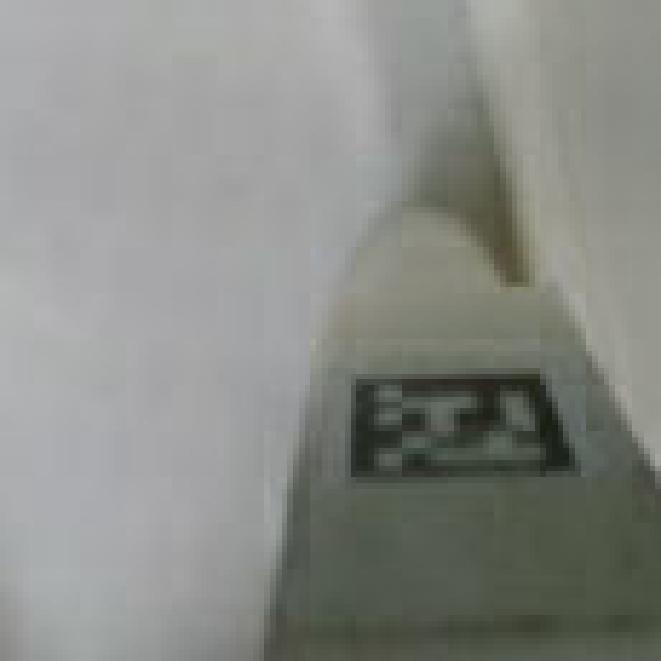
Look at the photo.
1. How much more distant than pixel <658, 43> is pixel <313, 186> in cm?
3.0 cm.
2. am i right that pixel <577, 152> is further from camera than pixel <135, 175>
No.
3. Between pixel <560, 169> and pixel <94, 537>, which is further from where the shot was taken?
Pixel <94, 537>.
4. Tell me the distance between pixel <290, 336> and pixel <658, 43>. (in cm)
6.5 cm.
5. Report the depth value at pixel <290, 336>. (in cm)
15.4 cm.
